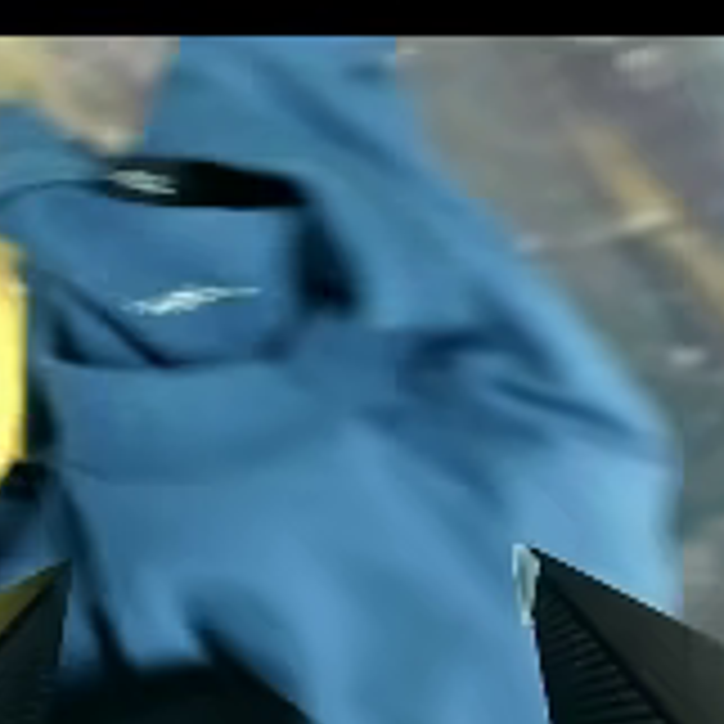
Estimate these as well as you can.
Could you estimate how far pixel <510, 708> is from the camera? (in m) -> 0.117
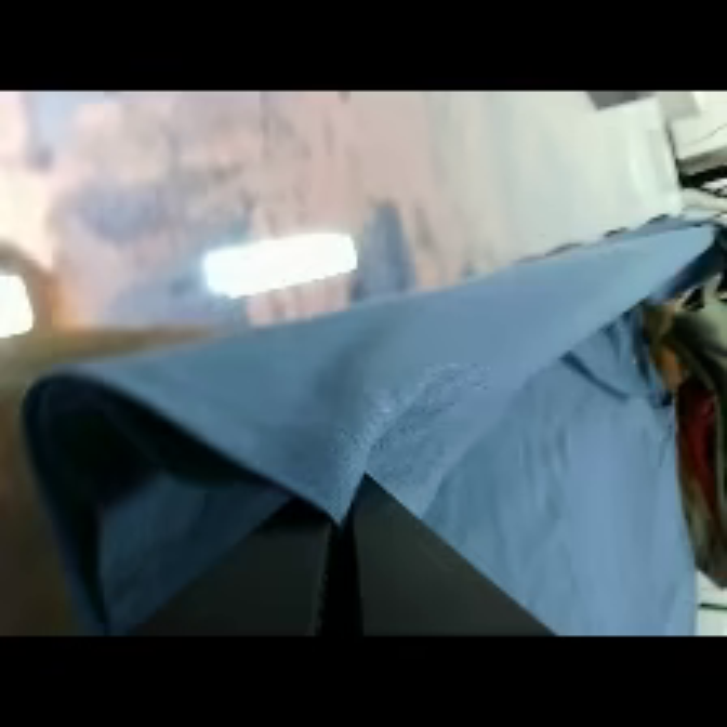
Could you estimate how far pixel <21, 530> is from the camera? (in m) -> 0.199
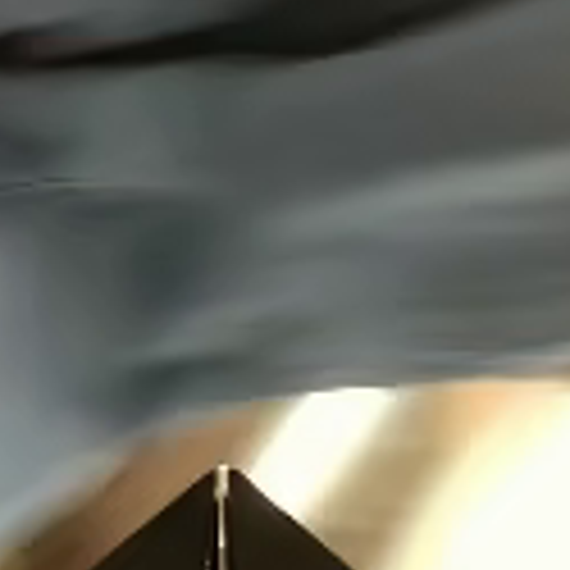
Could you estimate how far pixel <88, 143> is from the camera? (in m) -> 0.352
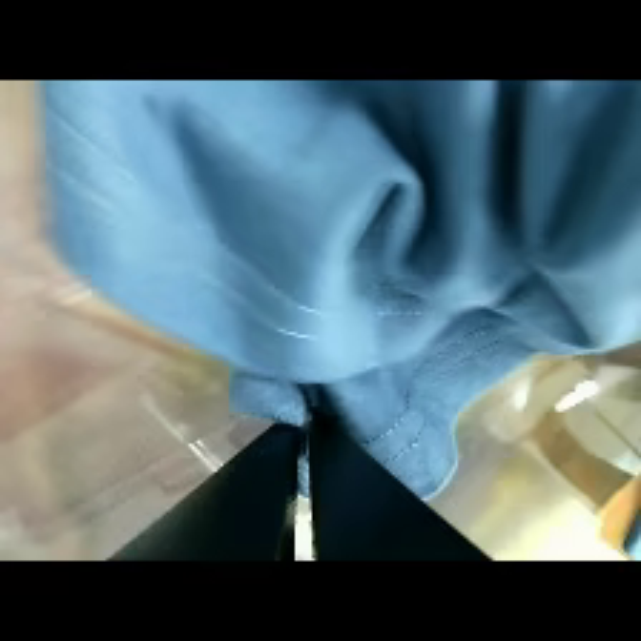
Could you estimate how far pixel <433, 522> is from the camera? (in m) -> 0.107
